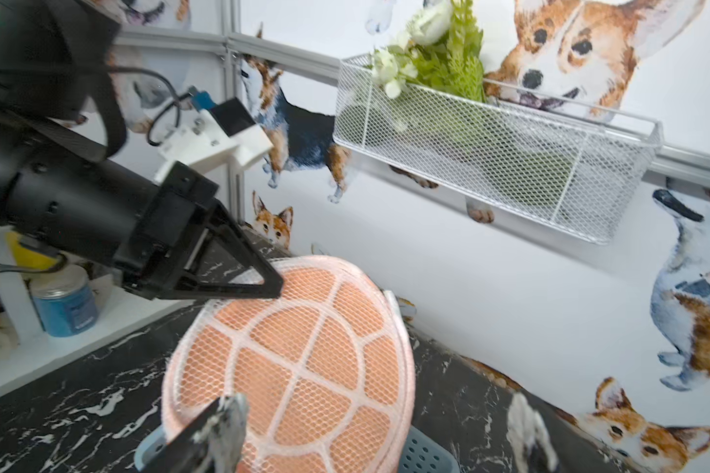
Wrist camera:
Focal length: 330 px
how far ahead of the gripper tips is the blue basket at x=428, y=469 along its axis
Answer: 17.8 centimeters
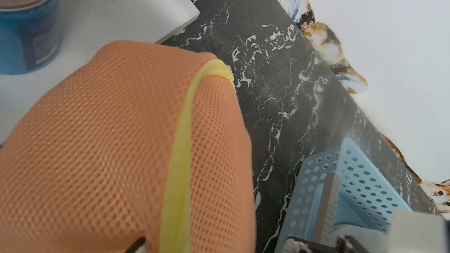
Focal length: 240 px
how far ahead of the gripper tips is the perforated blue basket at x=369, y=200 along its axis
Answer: 19.8 centimeters
